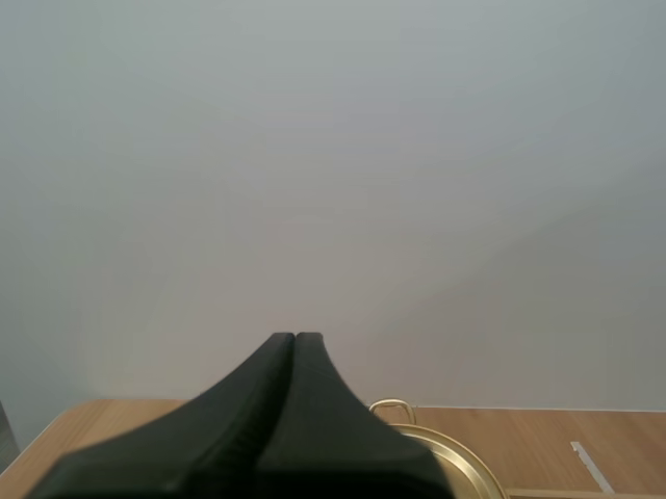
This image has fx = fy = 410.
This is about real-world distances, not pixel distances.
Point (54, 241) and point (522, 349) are 59.4 cm apart.
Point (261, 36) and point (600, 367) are 57.5 cm apart.
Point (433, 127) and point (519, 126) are 8.9 cm apart.
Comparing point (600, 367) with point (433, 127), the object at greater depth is point (600, 367).
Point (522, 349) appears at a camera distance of 52.3 cm.
